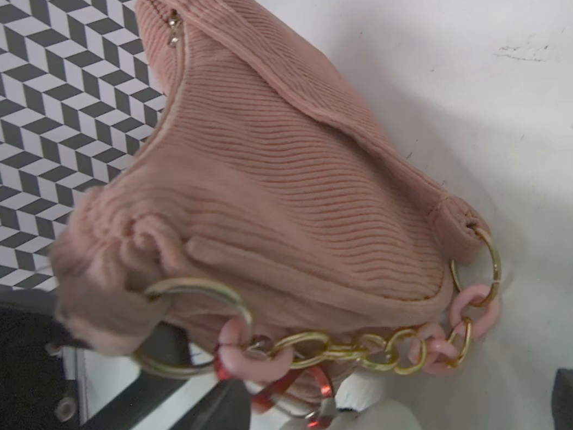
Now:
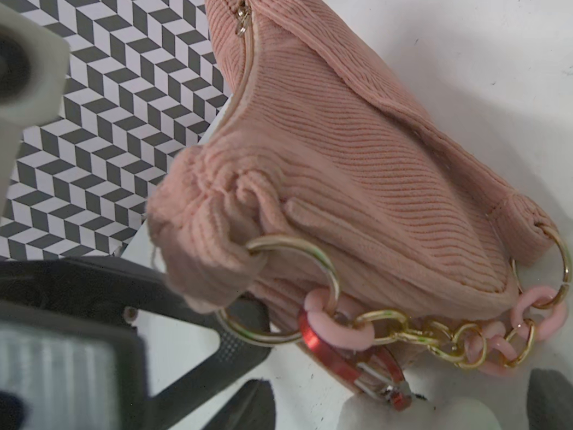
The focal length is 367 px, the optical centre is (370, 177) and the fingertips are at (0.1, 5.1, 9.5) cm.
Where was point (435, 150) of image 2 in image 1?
[371, 156]
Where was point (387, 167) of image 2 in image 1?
[318, 181]
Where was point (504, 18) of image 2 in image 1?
[439, 6]
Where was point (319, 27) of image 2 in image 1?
[250, 36]
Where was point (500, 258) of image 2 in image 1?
[435, 260]
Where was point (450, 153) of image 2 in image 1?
[385, 159]
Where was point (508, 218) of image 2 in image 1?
[443, 220]
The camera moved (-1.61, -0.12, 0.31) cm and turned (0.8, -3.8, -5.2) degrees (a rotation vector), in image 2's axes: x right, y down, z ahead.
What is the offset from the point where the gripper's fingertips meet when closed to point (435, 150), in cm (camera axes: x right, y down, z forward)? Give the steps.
Match in image 1: (371, 156)
Lens distortion: small
Without the rotation = (371, 156) rotated by (-0.8, 3.8, 5.2) degrees = (397, 162)
Parallax in x = 397 - 435 = -38 px
Pixels from centre = 397 - 370 = 27 px
Depth = (focal length * move right - pixels from centre * move ahead) / parallax = (367 * (-1.61) - 27 * 0.31) / (-38) = (-590.87 - 8.37) / (-38) = -599.24 / (-38) = 15.8 cm
Right of the camera = (x - centre x) * depth / focal length = (435 - 370) * 15.8 / 367 = 2.8 cm
Down from the camera = (y - centre y) * depth / focal length = (150 - 177) * 15.8 / 367 = -1.2 cm
Offset = (right, down, depth) - fingertips = (2.8, -1.2, 15.8) - (0.1, 5.1, 9.5) = (2.7, -6.3, 6.3) cm
Between the fingers? no
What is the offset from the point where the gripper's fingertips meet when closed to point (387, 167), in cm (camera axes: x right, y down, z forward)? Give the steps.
Match in image 1: (318, 181)
Lens distortion: small
Without the rotation = (318, 181) rotated by (-0.8, 3.8, 5.2) degrees = (342, 182)
Parallax in x = 342 - 387 = -45 px
Pixels from centre = 342 - 370 = -28 px
Depth = (focal length * move right - pixels from centre * move ahead) / parallax = (367 * (-1.61) - (-28) * 0.31) / (-45) = (-590.87 - (-8.68)) / (-45) = -582.19 / (-45) = 12.9 cm
Right of the camera = (x - centre x) * depth / focal length = (387 - 370) * 12.9 / 367 = 0.6 cm
Down from the camera = (y - centre y) * depth / focal length = (167 - 177) * 12.9 / 367 = -0.4 cm
Offset = (right, down, depth) - fingertips = (0.6, -0.4, 12.9) - (0.1, 5.1, 9.5) = (0.5, -5.5, 3.4) cm
Between the fingers? no
